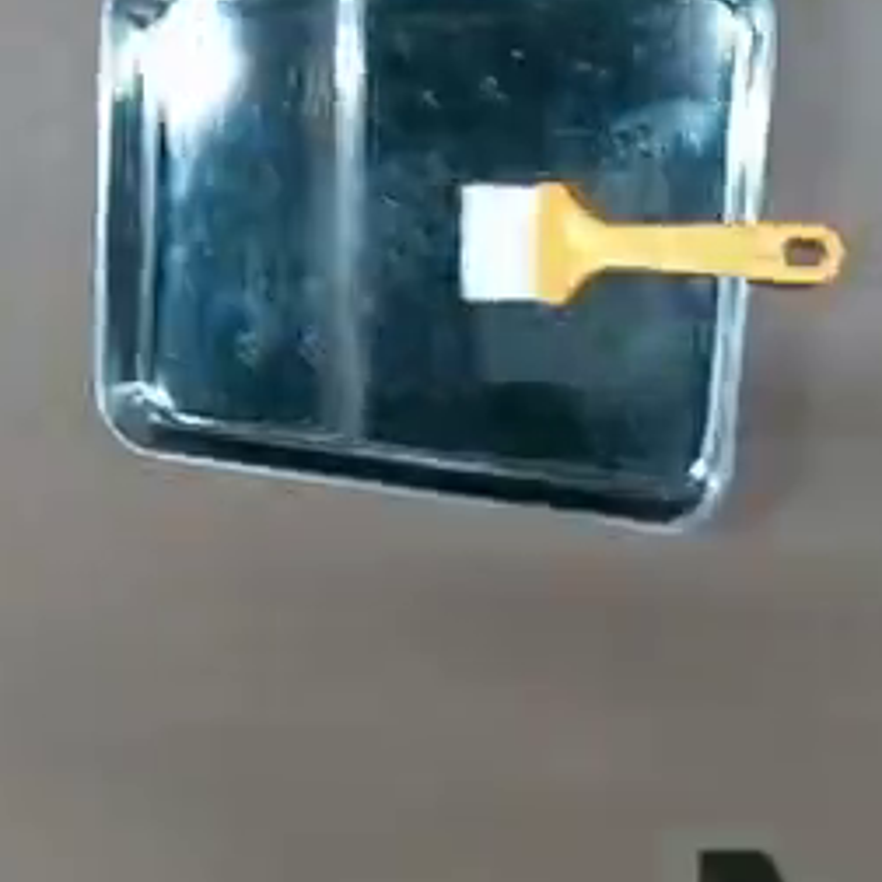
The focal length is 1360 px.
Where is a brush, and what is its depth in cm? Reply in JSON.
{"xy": [533, 243], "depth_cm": 50.7}
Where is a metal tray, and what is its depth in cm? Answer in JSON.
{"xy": [306, 103], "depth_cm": 54.1}
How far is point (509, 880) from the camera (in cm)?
55.0
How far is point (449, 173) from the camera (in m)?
0.522
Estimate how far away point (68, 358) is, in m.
0.603
